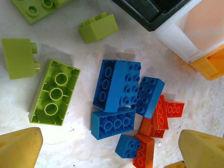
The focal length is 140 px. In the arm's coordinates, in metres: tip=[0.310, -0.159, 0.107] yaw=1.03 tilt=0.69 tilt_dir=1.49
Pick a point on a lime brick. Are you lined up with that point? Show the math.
Lime brick: at (54, 91)
Going straight down, the gripper lands at: (65, 103)
Offset right in the picture ~ -0.016 m
Offset up in the picture ~ 0.019 m
Picture right, in the arm's axes = (cos(yaw), sin(yaw)) = (cos(1.03), sin(1.03)) = (0.515, 0.857)
Picture up, in the arm's axes = (-sin(yaw), cos(yaw)) = (-0.857, 0.515)
Move = offset right * picture right + offset up * picture up = -0.016 * (0.515, 0.857) + 0.019 * (-0.857, 0.515) = (-0.025, -0.004) m
Goal = tip + move = (0.310, -0.159) + (-0.025, -0.004) = (0.285, -0.163) m
Length of the move = sqrt((-0.025)**2 + (-0.004)**2) = 0.025 m
Lined up (within 0.02 m)? 0.025 >= 0.02, so no
